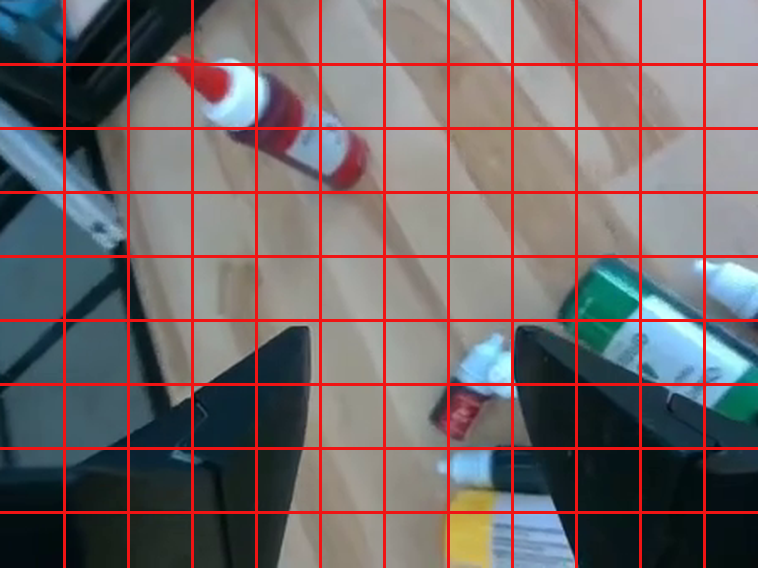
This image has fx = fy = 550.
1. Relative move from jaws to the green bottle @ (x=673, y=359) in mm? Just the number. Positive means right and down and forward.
[+89, +37, +63]
